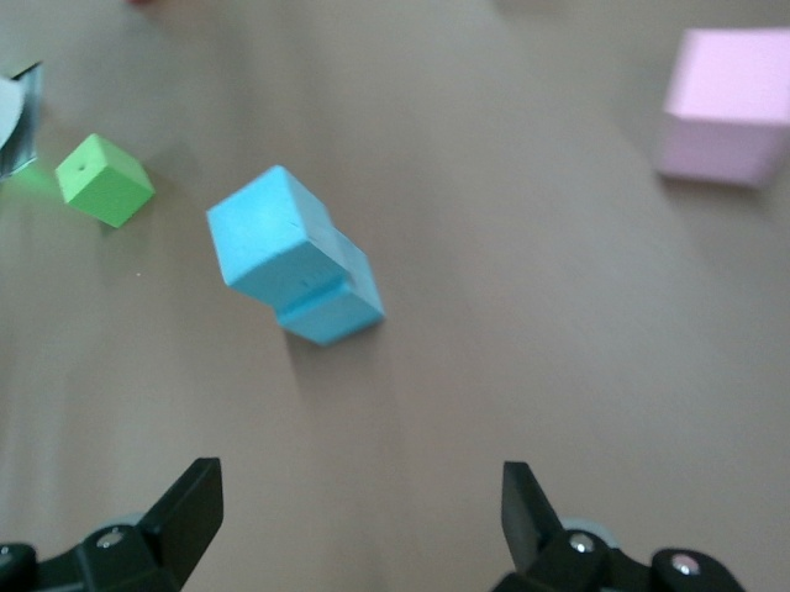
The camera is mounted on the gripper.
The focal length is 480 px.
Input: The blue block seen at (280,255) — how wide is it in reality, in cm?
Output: 8.1 centimeters
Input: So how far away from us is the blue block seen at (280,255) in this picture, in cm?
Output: 28.0 centimeters
